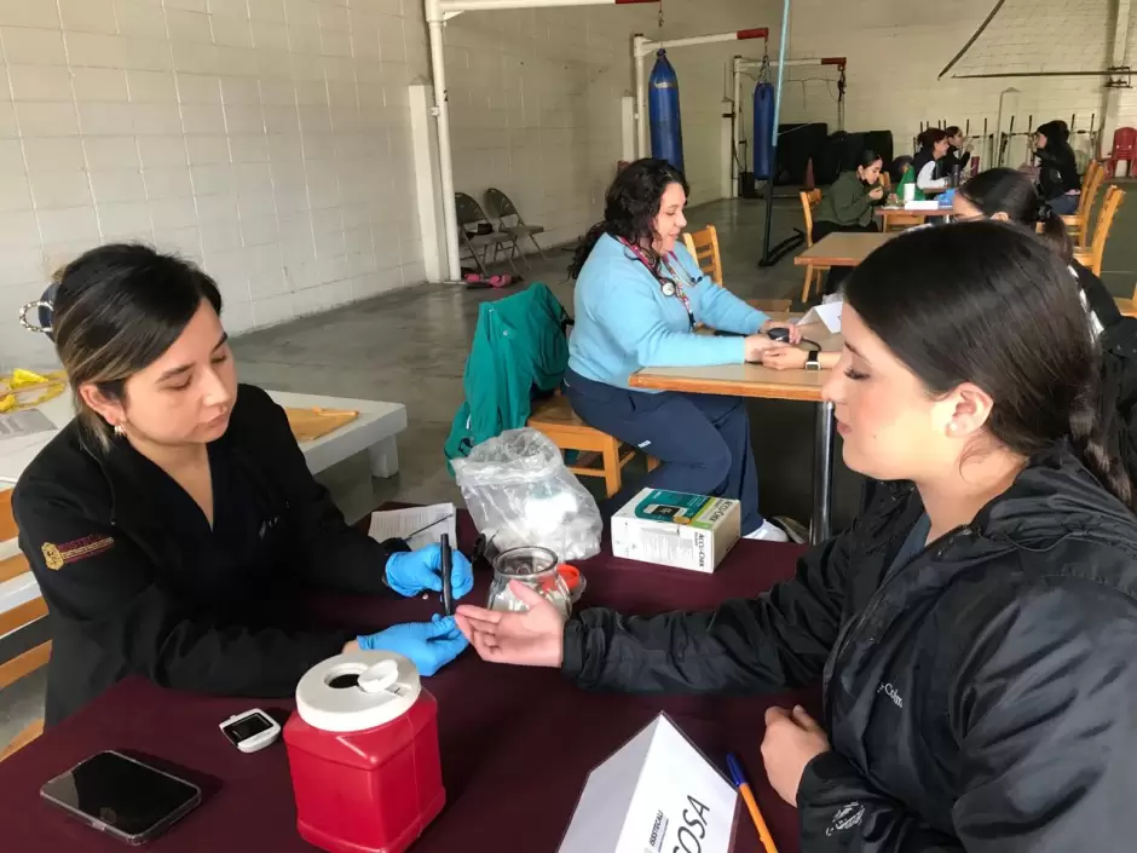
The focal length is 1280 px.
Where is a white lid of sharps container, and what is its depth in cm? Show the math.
Location: (359, 692)
Opposite edges: (296, 703), (417, 678)
Size in pixels = sqrt((417 - 296)^2 + (703 - 678)^2) = 124 px
Actual size: about 10.3 cm
Depth = focal length * actual size / size in pixels = 1280 * 10.3 / 124 = 106.3 cm
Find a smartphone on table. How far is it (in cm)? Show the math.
Location: (122, 796)
Opposite edges: (44, 785), (200, 802)
Size in pixels = sqrt((200 - 44)^2 + (802 - 785)^2) = 157 px
Actual size: about 14.5 cm
Depth = focal length * actual size / size in pixels = 1280 * 14.5 / 157 = 118.2 cm
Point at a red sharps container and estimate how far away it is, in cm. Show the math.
Location: (364, 755)
Opposite edges: (362, 651), (367, 852)
Size in pixels = sqrt((367 - 362)^2 + (852 - 651)^2) = 201 px
Actual size: about 17.0 cm
Depth = focal length * actual size / size in pixels = 1280 * 17.0 / 201 = 108.3 cm
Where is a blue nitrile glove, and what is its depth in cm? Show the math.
Location: (421, 643)
Opposite edges: (358, 641), (468, 643)
Size in pixels = sqrt((468 - 358)^2 + (643 - 641)^2) = 110 px
Actual size: about 11.8 cm
Depth = focal length * actual size / size in pixels = 1280 * 11.8 / 110 = 137.3 cm
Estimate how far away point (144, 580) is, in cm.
144.9
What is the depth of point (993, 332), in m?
1.084
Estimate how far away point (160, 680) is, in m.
1.375
